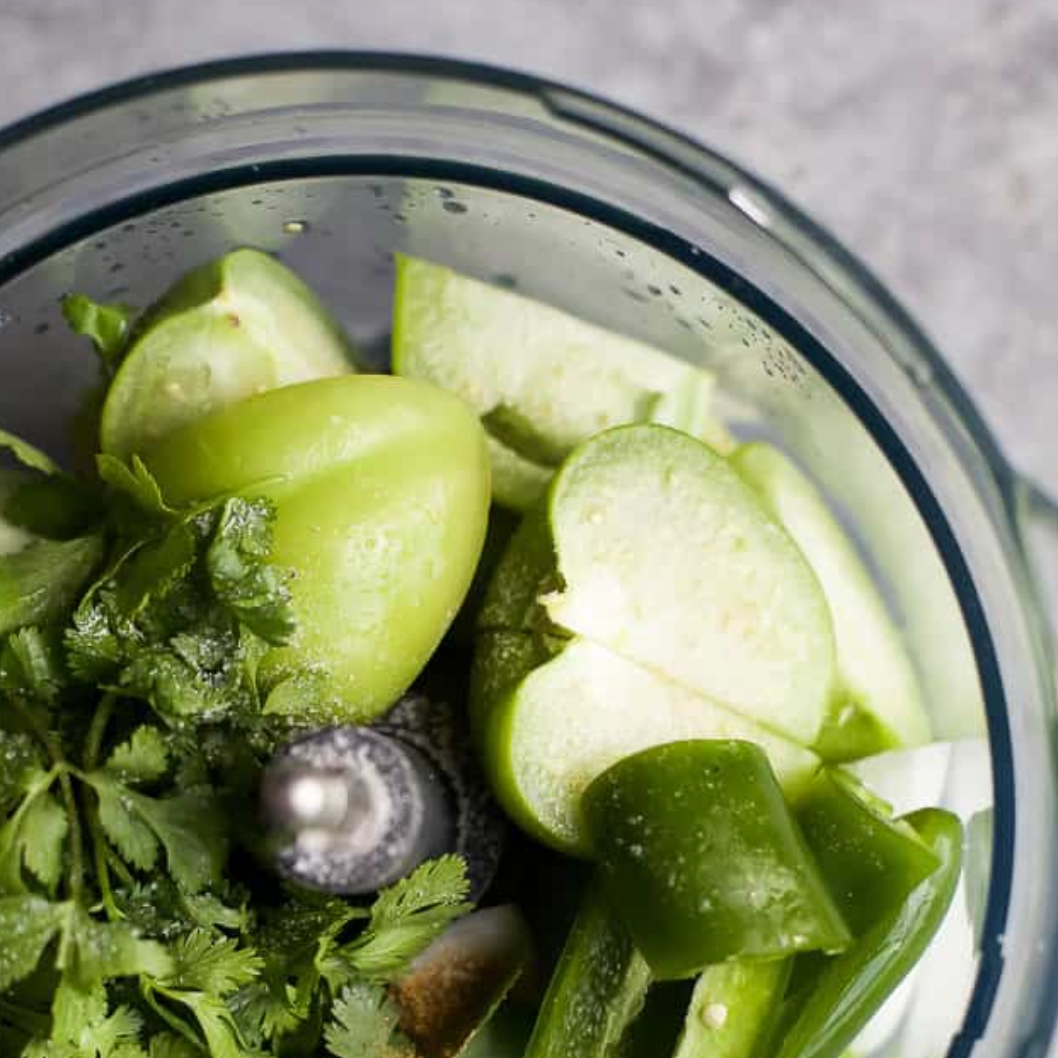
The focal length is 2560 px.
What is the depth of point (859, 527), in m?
0.43
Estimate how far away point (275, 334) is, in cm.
39.5
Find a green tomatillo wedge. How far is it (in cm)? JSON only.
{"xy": [350, 523], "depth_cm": 37.1}
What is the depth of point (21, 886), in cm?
35.3
